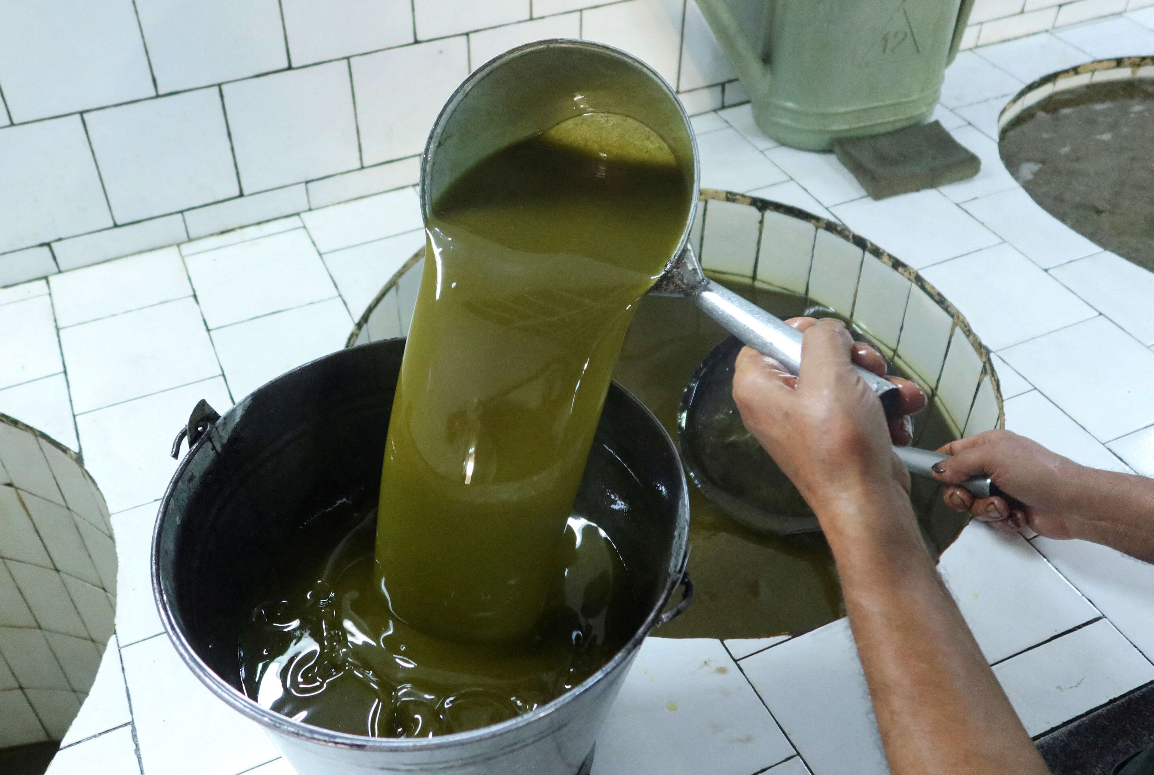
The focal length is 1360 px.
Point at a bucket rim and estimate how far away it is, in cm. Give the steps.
Location: (409, 743)
Opposite edges: (164, 628), (667, 604)
Apparent size = √((667 - 164)² + (628 - 604)²) = 504 px
True size ≈ 26.1 cm
Depth = focal length · true size / apparent size = 1360 · 26.1 / 504 = 70.4 cm
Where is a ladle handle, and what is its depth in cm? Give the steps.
Location: (775, 336)
Opposite edges: (696, 294), (899, 405)
Apparent size = √((899 - 696)² + (405 - 294)²) = 231 px
True size ≈ 14.9 cm
Depth = focal length · true size / apparent size = 1360 · 14.9 / 231 = 87.7 cm
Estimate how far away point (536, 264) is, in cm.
81.1
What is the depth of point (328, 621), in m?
0.928
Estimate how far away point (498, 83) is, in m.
0.838
